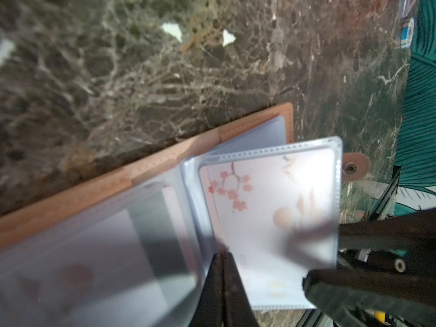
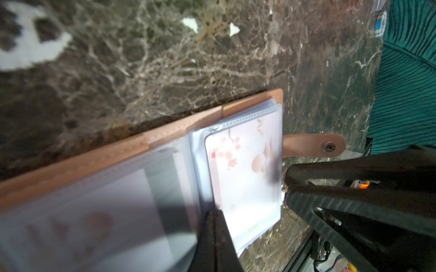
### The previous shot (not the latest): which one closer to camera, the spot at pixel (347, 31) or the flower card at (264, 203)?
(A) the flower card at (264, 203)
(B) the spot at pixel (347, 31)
A

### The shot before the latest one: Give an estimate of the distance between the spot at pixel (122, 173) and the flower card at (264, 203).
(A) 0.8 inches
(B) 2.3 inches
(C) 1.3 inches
B

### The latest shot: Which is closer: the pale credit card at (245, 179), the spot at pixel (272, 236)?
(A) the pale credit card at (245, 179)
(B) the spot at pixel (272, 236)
A

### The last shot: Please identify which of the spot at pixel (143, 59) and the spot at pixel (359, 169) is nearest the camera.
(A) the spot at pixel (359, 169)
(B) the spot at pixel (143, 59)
B

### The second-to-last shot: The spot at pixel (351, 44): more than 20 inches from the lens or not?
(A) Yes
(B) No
B

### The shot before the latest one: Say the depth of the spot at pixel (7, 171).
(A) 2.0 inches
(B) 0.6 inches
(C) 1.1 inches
A

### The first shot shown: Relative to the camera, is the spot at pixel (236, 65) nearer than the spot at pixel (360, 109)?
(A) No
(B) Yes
B

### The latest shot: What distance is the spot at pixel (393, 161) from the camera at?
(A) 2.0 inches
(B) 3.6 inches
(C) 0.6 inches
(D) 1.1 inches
B

